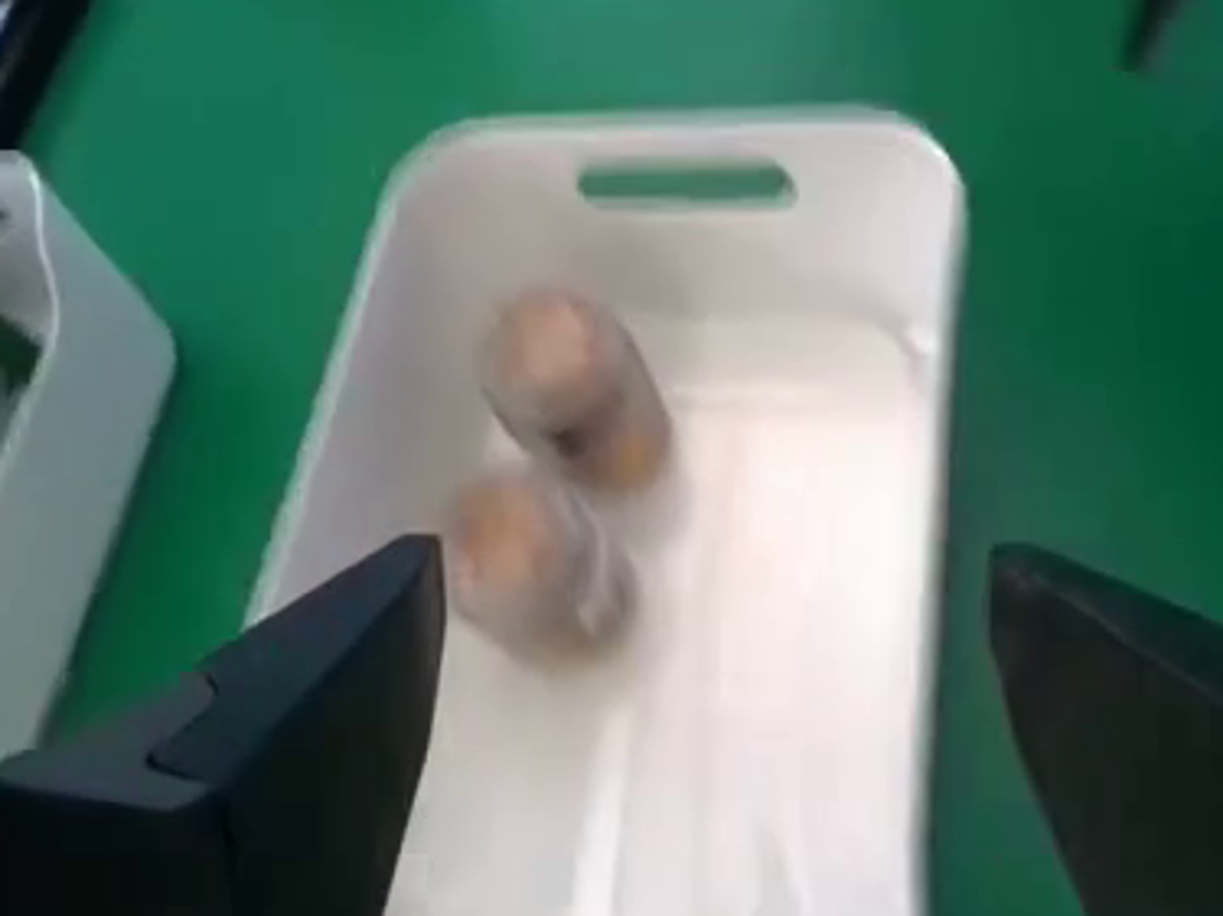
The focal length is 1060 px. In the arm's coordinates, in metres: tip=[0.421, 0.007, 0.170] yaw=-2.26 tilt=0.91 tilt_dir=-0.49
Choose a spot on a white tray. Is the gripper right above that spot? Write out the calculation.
White tray: at (666, 823)
Going straight down, the gripper lands at: (818, 839)
Gap right in the picture ~ -0.036 m
Gap up in the picture ~ 0.006 m
Picture right, in the arm's axes = (cos(yaw), sin(yaw)) = (cos(-2.26), sin(-2.26)) = (-0.636, -0.772)
Picture up, in the arm's axes = (-sin(yaw), cos(yaw)) = (0.772, -0.636)
Move = gap right * picture right + gap up * picture up = -0.036 * (-0.636, -0.772) + 0.006 * (0.772, -0.636) = (0.028, 0.024) m
Goal = tip + move = (0.421, 0.007) + (0.028, 0.024) = (0.449, 0.031) m
Length of the move = sqrt(0.028**2 + 0.024**2) = 0.037 m
Lined up (within 0.02 m)? 0.037 >= 0.02, so no
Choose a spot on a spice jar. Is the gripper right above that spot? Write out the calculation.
Spice jar: at (572, 396)
Going straight down, the gripper lands at: (818, 839)
Gap right in the picture ~ -0.045 m
Gap up in the picture ~ 0.096 m
Picture right, in the arm's axes = (cos(yaw), sin(yaw)) = (cos(-2.26), sin(-2.26)) = (-0.636, -0.772)
Picture up, in the arm's axes = (-sin(yaw), cos(yaw)) = (0.772, -0.636)
Move = gap right * picture right + gap up * picture up = -0.045 * (-0.636, -0.772) + 0.096 * (0.772, -0.636) = (0.103, -0.026) m
Goal = tip + move = (0.421, 0.007) + (0.103, -0.026) = (0.524, -0.019) m
Length of the move = sqrt(0.103**2 + (-0.026)**2) = 0.106 m
Lined up (within 0.02 m)? 0.106 >= 0.02, so no
